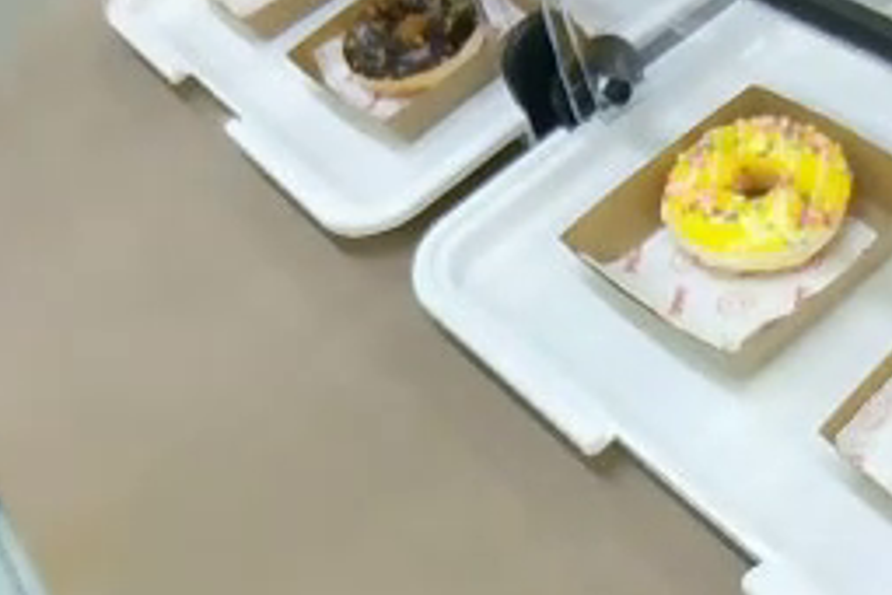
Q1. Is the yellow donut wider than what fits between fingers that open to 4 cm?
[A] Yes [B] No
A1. [A] Yes

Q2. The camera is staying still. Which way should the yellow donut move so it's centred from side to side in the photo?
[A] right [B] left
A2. [B] left

